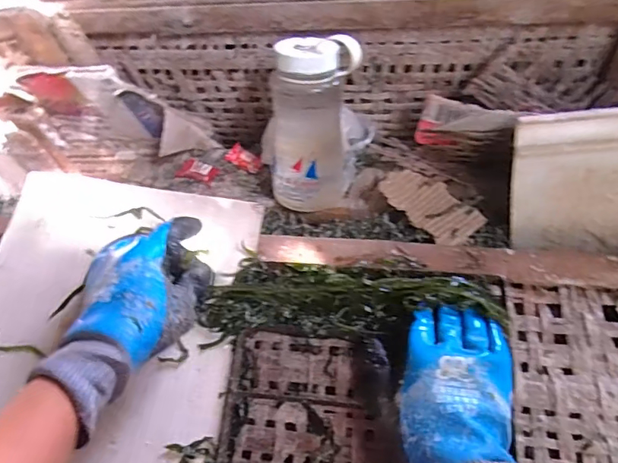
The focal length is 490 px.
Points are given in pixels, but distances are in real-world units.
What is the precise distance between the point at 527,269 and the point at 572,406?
0.122m

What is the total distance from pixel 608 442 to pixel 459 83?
1.380 ft

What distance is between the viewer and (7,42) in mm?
614

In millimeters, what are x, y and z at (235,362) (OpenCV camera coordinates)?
(-64, 114, 430)

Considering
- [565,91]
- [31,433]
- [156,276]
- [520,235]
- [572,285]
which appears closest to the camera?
[31,433]

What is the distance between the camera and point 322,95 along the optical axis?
525 mm

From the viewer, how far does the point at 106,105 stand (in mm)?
632

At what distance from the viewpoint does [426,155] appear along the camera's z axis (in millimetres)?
617

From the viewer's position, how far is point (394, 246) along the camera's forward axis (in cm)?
47.7

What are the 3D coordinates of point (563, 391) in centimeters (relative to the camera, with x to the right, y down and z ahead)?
(20.9, 13.1, 40.2)

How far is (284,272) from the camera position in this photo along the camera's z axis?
18.60 inches

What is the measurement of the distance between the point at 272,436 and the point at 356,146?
375 millimetres

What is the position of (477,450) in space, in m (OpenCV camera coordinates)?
(0.110, 0.142, 0.319)

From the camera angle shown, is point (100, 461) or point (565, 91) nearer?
point (100, 461)

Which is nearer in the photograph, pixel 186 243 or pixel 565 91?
pixel 186 243

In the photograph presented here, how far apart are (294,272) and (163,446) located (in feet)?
0.595

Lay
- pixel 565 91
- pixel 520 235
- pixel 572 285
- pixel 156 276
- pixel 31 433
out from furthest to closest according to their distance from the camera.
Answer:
pixel 565 91
pixel 520 235
pixel 572 285
pixel 156 276
pixel 31 433

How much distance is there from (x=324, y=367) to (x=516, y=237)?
251mm

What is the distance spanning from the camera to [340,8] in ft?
1.791

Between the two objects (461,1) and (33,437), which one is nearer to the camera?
(33,437)

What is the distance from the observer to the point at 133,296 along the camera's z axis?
363mm

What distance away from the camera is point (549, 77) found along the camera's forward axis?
0.576 m

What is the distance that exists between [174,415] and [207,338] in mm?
68
